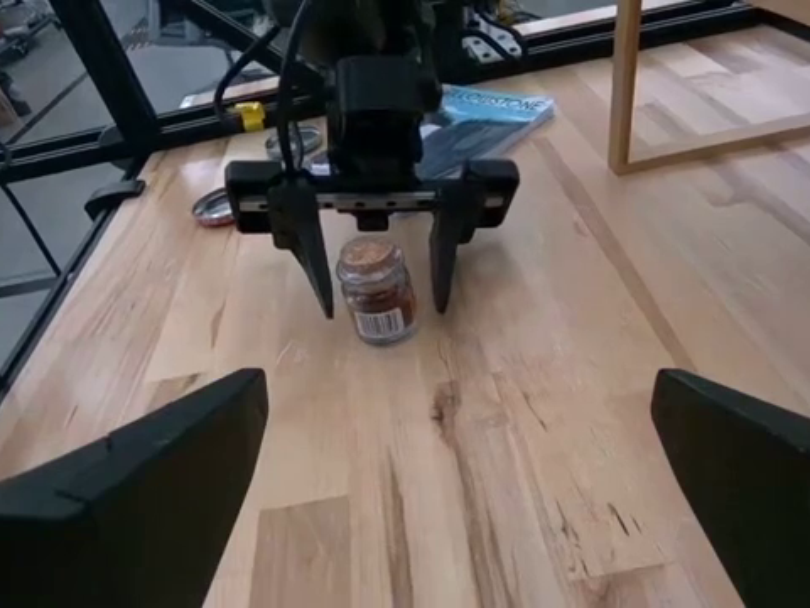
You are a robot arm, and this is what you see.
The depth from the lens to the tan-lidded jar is 304 mm.
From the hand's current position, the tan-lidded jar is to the left.
